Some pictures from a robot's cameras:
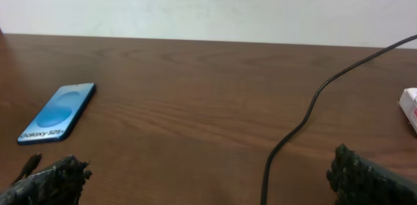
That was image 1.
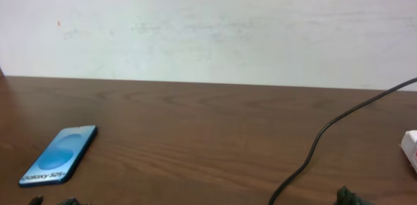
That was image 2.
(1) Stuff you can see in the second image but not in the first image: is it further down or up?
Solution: up
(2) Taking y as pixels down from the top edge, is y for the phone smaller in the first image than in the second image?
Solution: yes
